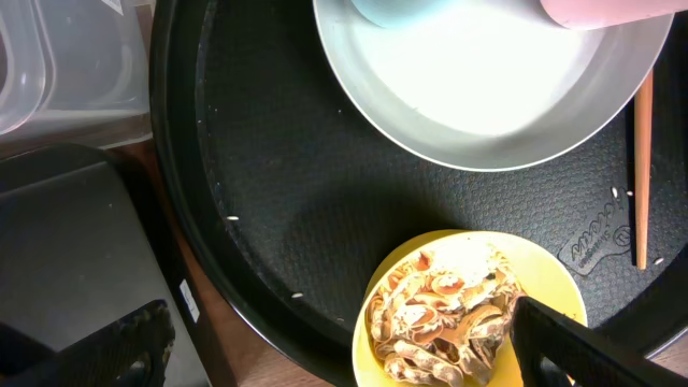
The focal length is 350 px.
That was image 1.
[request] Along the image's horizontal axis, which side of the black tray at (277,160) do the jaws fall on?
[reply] Right.
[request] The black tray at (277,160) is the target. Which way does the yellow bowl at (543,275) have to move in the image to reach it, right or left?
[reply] Left.
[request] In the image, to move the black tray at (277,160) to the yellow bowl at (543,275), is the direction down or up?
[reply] Down.
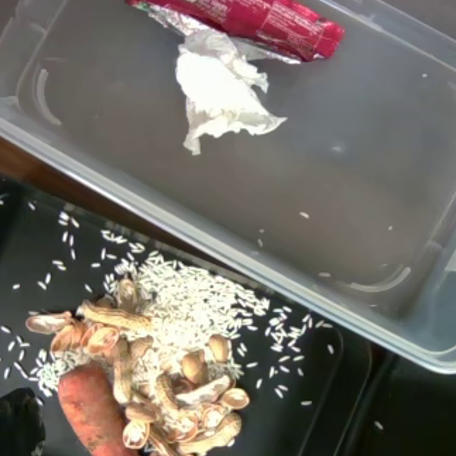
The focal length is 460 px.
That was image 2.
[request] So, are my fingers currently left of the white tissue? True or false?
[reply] False.
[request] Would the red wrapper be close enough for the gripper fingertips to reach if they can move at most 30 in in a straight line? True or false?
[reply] True.
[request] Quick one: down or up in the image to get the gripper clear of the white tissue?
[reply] Down.
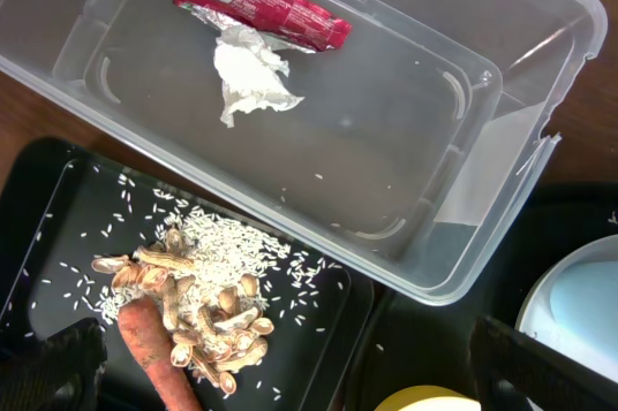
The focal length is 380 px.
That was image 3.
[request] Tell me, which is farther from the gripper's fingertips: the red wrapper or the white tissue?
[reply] The red wrapper.
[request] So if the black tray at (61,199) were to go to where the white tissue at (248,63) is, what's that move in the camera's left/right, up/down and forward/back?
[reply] 6.2 in right / 3.7 in up / 1.8 in back.
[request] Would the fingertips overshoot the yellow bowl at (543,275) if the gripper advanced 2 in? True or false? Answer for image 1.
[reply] False.
